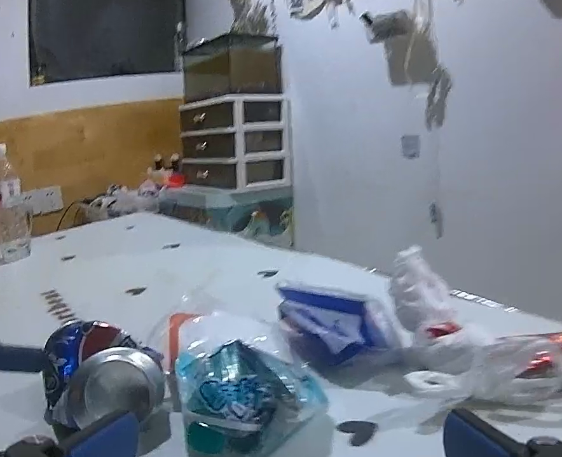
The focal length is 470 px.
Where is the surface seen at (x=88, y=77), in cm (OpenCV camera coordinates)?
(-72.0, -58.6, 163.2)

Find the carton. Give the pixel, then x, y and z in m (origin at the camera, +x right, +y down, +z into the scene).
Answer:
(335,326), at (0.042, 0.074, 0.353)

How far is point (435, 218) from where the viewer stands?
1103mm

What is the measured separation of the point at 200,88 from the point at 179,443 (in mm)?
1360

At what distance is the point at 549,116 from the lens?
2.702 feet

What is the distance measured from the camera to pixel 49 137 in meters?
1.546

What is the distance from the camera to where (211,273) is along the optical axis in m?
0.635

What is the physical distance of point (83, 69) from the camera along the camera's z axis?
5.300 ft

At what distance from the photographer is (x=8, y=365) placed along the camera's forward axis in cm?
25.7

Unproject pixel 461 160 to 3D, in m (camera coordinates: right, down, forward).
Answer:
(0.407, -0.162, 1.018)

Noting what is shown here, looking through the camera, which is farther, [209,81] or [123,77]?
[123,77]

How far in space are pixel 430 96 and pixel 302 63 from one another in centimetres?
47.5

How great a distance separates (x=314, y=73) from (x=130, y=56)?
818mm

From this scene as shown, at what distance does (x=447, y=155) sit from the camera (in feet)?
3.436

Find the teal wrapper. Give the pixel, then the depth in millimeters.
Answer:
(240, 396), 245 millimeters

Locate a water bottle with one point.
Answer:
[8,211]

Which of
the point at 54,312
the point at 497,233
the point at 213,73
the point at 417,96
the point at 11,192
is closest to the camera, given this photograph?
the point at 54,312

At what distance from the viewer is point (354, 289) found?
53.1cm

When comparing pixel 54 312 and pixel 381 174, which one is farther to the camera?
pixel 381 174

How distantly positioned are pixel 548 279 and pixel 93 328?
89.0 centimetres
